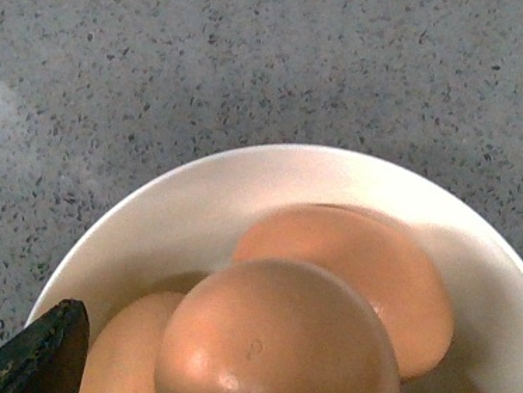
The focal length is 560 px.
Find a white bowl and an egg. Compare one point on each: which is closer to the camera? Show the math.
White bowl: at (173, 232), depth ~ 14.0 cm
Egg: at (279, 379), depth ~ 8.1 cm
Compare the depths: 8.1 < 14.0
Closer to the camera: egg
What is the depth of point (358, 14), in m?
0.22
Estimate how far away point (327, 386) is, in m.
0.08
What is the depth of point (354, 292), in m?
0.10
